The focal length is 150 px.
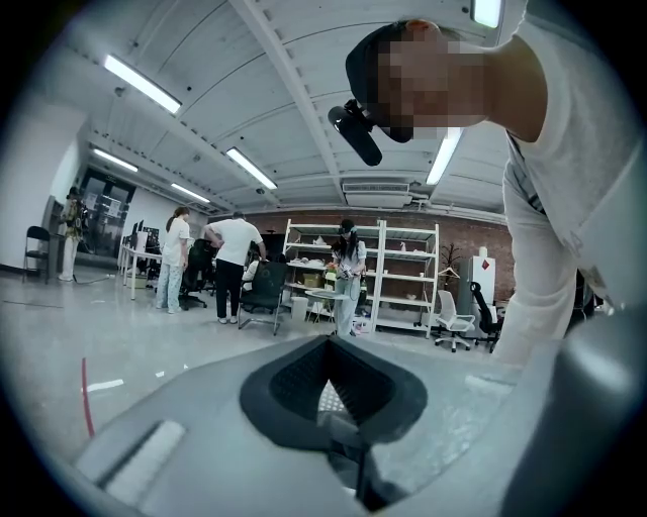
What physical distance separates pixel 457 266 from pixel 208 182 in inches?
263.12

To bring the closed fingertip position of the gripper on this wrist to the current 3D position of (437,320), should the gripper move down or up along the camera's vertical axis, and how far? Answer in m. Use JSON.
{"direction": "down", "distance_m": 0.935}

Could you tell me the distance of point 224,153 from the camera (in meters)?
2.385

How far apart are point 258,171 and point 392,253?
2.898 m

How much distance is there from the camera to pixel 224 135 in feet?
6.277

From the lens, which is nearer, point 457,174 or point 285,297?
point 457,174

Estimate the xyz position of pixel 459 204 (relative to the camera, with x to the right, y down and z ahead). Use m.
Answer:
(3.256, -1.348, 2.898)

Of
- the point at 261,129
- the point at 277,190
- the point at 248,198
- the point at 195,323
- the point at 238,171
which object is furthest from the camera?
the point at 248,198

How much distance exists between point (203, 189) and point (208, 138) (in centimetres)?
255.2

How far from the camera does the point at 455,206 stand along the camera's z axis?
9.531 ft

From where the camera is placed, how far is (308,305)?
9.794 ft

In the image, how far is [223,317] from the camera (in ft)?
5.788

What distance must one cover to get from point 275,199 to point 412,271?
161.90 inches

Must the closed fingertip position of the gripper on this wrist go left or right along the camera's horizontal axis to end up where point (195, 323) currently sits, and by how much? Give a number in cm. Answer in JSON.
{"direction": "left", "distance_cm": 169.9}

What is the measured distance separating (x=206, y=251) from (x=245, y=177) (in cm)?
206.6

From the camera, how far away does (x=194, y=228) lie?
4.830m

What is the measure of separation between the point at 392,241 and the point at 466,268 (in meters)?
1.644

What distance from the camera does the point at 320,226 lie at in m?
3.158

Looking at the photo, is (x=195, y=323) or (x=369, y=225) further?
(x=369, y=225)

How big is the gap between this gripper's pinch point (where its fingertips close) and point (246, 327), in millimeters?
2264

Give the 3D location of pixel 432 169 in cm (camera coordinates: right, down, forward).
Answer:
(155.2, -132.5, 176.9)

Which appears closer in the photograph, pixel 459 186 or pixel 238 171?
pixel 459 186

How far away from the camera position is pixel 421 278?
96.36 inches

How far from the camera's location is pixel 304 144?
7.232 ft

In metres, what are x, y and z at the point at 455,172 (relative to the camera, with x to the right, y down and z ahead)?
(2.347, -1.590, 2.041)

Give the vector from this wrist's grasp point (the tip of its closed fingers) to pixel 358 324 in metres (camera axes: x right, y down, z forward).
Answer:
(0.593, 1.155, 2.554)

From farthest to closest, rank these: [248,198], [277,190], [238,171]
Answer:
[248,198], [277,190], [238,171]
